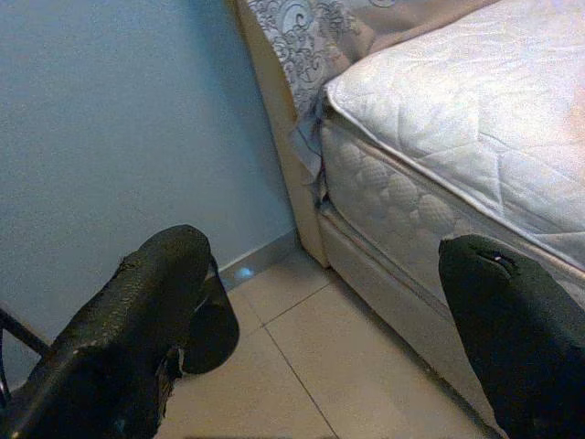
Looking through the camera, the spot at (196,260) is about 3.6 inches away.
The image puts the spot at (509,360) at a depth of 2.8 inches.
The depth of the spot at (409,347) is 32.8 inches.
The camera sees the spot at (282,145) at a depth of 34.1 inches.
